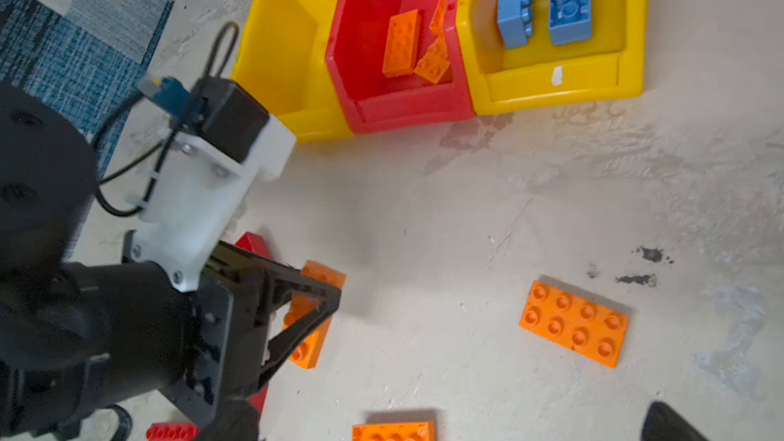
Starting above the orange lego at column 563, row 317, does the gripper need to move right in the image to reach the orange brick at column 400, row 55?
No

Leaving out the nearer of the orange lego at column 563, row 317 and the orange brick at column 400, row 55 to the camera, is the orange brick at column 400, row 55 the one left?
Yes

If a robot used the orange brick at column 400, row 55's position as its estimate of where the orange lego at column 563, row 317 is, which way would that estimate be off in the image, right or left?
Left

